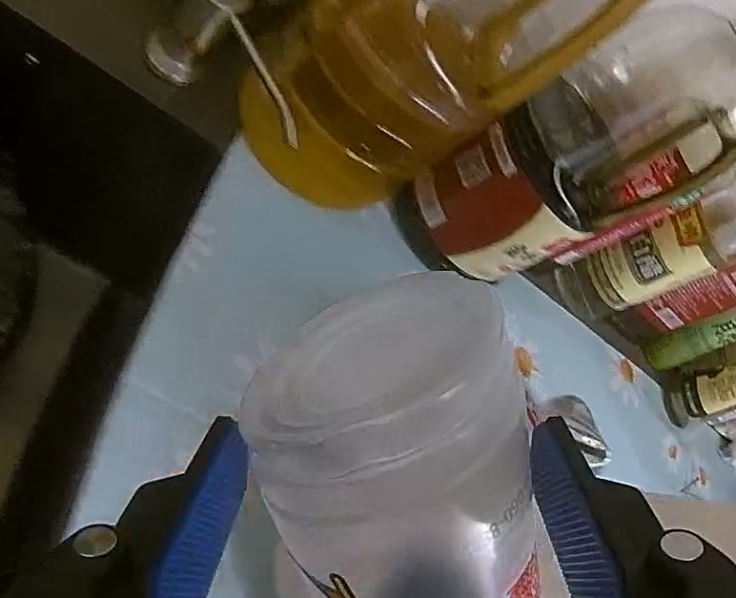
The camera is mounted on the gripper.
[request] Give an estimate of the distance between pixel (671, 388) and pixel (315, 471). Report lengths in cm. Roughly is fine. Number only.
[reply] 52
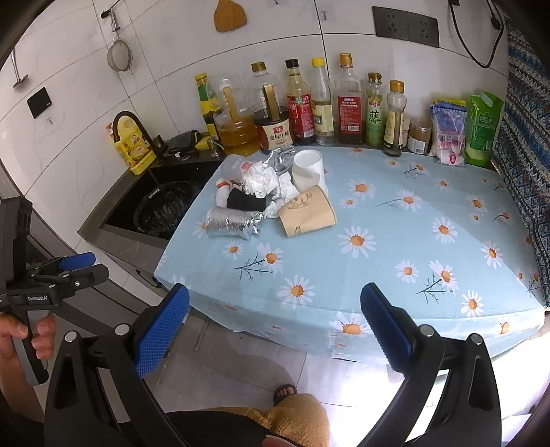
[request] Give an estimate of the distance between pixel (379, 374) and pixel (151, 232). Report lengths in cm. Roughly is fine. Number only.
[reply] 122
